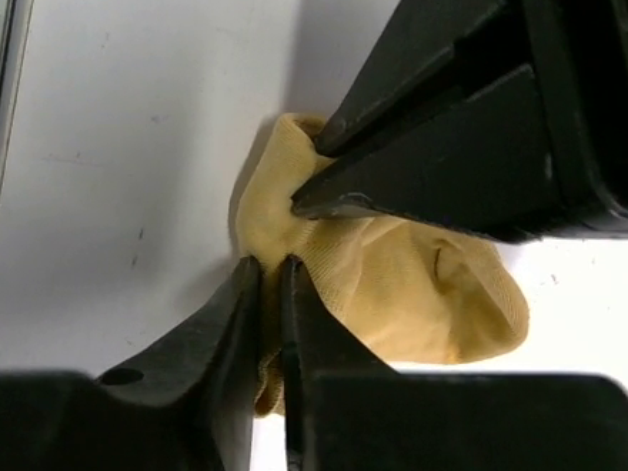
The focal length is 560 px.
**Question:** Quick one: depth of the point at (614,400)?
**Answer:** ~3.6 cm

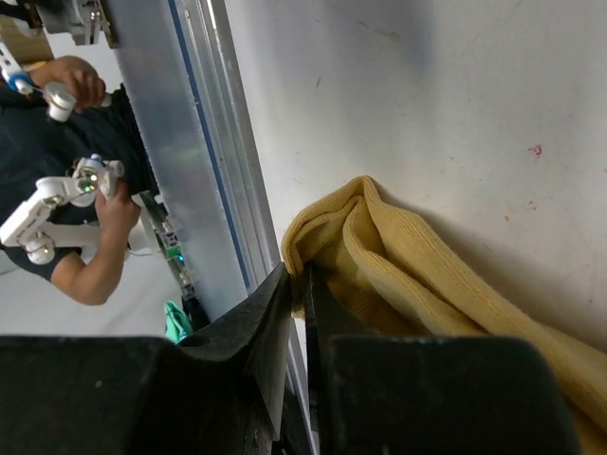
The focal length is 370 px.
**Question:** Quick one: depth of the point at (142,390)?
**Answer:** ~3.9 cm

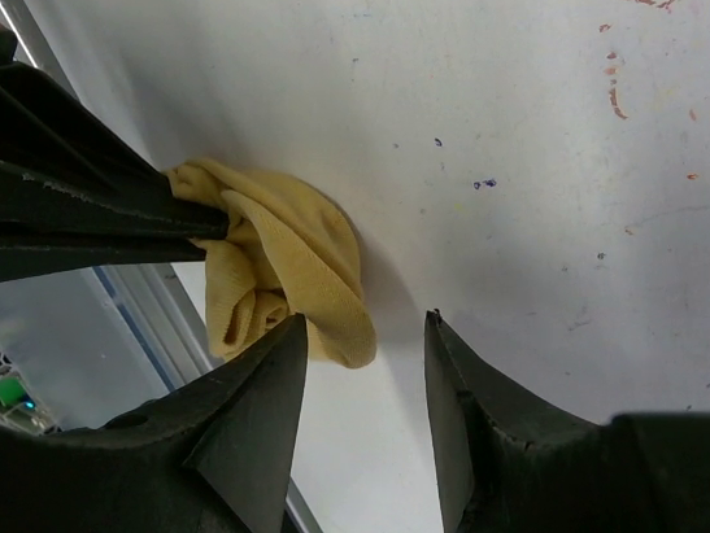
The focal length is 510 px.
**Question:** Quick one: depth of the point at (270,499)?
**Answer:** ~10.6 cm

